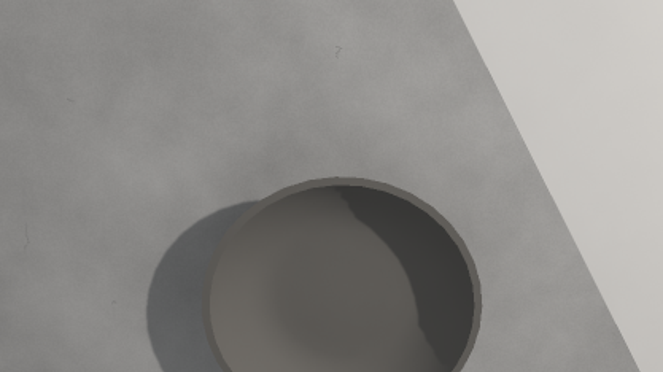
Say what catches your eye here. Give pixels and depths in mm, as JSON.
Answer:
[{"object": "bowl", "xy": [341, 304], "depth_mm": 205}]

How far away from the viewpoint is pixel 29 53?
0.634ft

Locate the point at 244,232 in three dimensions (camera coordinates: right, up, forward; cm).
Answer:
(-3.1, -1.7, 18.7)

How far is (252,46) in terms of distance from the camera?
0.614ft

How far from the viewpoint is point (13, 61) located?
19.4 cm

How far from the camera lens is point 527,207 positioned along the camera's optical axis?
194 mm

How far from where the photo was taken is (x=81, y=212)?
207 mm

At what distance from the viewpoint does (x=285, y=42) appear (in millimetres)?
186

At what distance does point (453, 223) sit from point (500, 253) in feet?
0.078

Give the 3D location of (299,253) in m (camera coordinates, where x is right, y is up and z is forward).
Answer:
(-0.012, -0.027, 0.201)

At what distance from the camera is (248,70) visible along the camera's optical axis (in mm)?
189

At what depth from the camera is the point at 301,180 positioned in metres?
0.198
